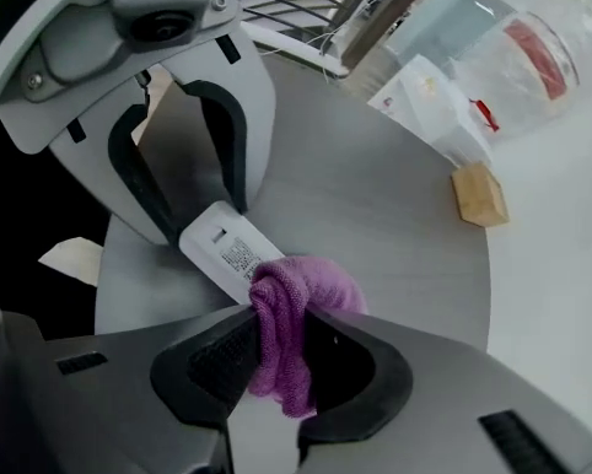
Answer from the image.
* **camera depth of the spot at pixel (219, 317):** 8.6 centimetres
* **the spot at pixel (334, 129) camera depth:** 21.4 centimetres
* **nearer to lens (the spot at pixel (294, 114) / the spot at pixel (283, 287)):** the spot at pixel (283, 287)
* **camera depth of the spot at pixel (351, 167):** 21.3 centimetres
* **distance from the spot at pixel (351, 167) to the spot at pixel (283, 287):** 17.3 centimetres
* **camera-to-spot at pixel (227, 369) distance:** 7.1 centimetres
